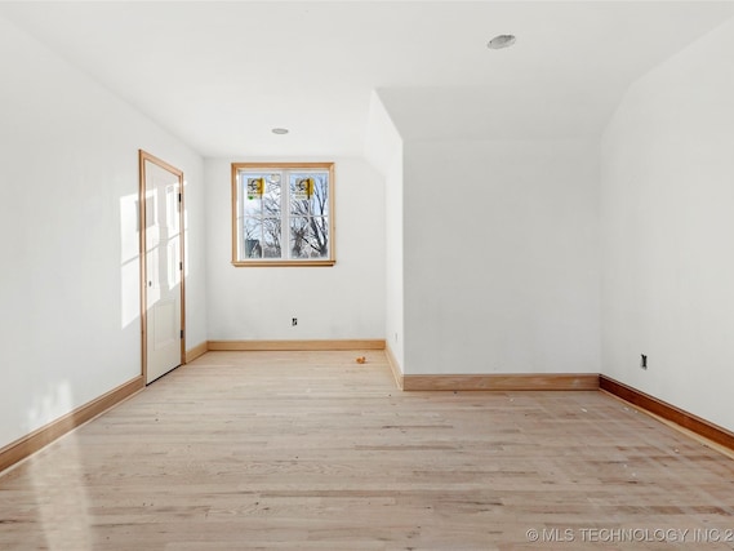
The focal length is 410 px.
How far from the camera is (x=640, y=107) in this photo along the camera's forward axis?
301 centimetres

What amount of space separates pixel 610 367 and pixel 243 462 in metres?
2.90

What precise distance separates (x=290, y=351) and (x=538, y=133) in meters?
3.50

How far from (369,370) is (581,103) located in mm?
2897

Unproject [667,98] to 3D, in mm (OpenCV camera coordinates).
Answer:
(1934, -1142, 2764)

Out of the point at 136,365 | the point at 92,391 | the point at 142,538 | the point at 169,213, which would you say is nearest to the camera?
the point at 142,538

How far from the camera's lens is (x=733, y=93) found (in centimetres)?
233

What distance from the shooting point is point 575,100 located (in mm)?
3148

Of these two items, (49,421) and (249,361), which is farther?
(249,361)

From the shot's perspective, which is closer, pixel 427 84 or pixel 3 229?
pixel 3 229

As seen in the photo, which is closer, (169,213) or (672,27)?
(672,27)

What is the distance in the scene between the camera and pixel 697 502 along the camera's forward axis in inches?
72.6

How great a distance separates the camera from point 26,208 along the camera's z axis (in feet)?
7.26

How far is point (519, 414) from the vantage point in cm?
292

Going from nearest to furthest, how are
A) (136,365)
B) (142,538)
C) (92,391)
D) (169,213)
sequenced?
(142,538)
(92,391)
(136,365)
(169,213)

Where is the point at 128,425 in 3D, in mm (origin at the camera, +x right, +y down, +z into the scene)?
(-1580, 988, 2676)

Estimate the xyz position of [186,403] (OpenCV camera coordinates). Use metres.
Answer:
(-1.39, 0.98, 3.13)

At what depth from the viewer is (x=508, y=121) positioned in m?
3.34

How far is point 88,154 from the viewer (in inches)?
108

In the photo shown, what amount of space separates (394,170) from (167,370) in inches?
117

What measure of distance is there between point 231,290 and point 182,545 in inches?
149

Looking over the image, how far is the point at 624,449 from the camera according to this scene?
2367 mm

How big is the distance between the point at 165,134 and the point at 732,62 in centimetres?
425
